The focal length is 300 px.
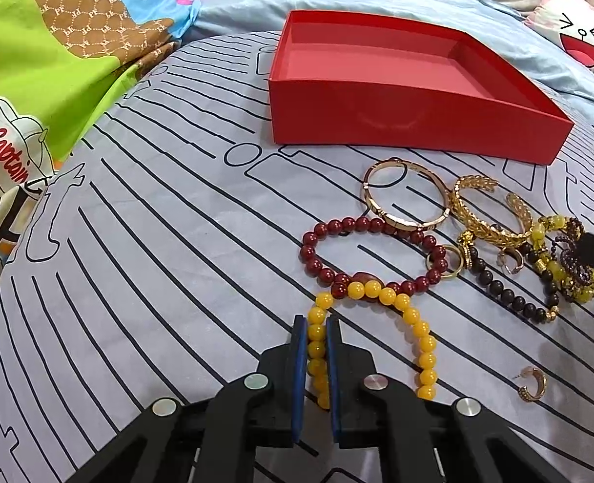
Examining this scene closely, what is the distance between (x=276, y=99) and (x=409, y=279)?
0.128 meters

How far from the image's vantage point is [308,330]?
12.3cm

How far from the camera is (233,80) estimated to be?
0.885ft

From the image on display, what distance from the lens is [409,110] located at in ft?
0.551

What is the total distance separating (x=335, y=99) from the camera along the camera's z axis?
16.6cm

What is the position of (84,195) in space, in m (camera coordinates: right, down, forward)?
(-0.159, -0.035, 0.181)

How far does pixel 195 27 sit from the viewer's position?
428 millimetres

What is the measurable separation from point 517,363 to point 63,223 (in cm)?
29.1

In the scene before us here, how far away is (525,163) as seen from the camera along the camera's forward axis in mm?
194

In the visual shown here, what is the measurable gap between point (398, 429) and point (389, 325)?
0.078 meters

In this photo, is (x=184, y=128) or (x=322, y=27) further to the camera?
(x=322, y=27)

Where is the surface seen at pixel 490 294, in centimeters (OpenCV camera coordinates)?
(10.2, 2.8, 13.4)

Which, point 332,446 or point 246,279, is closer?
point 332,446

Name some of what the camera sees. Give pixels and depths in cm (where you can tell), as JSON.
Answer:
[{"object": "gold leaf bangle", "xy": [485, 220]}, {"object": "dark red bead bracelet", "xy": [364, 252]}, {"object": "rose-gold bangle", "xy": [406, 194]}, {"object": "empty red box", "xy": [413, 123], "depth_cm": 17.7}, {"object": "yellow bead bracelet", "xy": [422, 338]}, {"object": "small gold earring", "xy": [533, 382], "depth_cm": 10.3}]

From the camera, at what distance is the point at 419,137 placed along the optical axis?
0.186 metres

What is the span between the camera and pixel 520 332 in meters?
0.120

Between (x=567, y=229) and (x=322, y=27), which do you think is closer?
(x=567, y=229)
